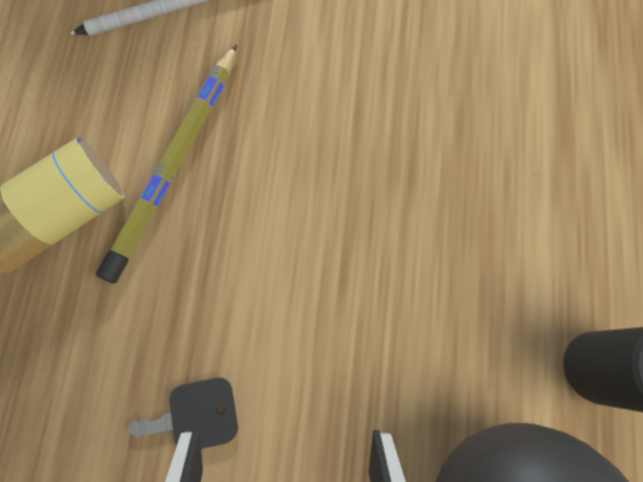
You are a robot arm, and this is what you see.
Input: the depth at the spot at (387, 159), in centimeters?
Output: About 22.3 cm
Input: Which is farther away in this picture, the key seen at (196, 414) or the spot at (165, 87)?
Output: The spot at (165, 87)
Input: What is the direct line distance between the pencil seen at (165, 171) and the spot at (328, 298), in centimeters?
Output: About 9.7 cm
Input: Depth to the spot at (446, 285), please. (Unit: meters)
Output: About 0.208 m
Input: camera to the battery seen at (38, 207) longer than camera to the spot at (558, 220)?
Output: No
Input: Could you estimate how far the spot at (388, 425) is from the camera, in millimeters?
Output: About 193 mm
